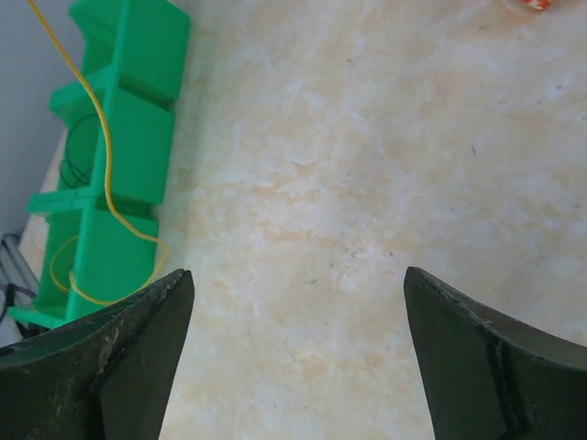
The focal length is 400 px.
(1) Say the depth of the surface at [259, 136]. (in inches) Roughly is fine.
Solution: 14 in from the camera.
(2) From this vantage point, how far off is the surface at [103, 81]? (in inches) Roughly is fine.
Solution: Its depth is about 15 in.
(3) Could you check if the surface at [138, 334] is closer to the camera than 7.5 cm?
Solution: no
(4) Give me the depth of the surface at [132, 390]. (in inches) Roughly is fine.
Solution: Estimated at 4 in.
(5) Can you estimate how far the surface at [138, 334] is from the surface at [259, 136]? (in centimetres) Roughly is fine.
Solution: Around 28 cm.
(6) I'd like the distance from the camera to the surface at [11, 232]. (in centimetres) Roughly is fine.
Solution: Its depth is about 68 cm.
